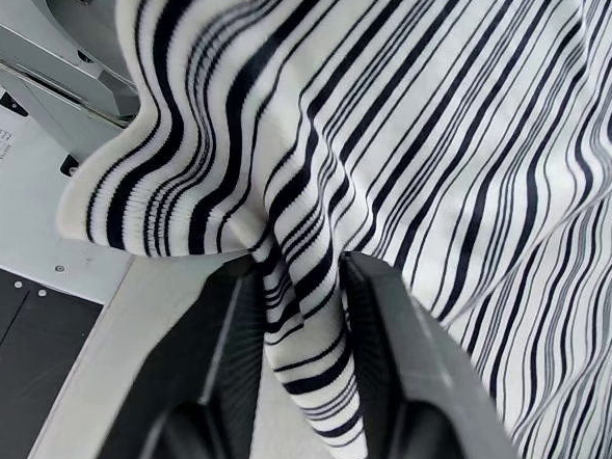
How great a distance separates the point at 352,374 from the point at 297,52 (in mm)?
90

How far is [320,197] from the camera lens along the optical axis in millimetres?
84

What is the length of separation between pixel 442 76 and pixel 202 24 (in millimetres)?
84

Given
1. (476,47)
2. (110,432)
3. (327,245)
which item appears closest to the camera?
(110,432)

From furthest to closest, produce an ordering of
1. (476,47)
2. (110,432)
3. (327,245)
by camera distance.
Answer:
(476,47), (327,245), (110,432)

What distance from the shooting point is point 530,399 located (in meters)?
0.146

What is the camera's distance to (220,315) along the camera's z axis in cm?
6.6

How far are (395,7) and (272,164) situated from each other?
0.212ft

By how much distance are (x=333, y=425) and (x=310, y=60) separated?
0.108 metres

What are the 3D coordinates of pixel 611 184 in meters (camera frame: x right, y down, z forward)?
(0.140, -0.021, 0.142)

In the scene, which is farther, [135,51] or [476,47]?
[476,47]

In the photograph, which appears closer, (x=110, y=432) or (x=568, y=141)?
(x=110, y=432)

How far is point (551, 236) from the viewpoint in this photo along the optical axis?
136mm

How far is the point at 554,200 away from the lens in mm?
132

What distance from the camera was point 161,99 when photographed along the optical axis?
0.075 m

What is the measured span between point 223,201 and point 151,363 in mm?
41

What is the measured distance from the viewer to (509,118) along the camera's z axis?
0.127 m

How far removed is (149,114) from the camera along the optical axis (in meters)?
0.079

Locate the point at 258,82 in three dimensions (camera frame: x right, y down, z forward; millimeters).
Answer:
(-11, -34, 74)

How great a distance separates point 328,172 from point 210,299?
0.050 meters

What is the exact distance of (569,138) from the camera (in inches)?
5.35

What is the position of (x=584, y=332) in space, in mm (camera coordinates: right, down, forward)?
(131, 49, 144)

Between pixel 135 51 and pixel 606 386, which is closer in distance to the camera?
pixel 135 51
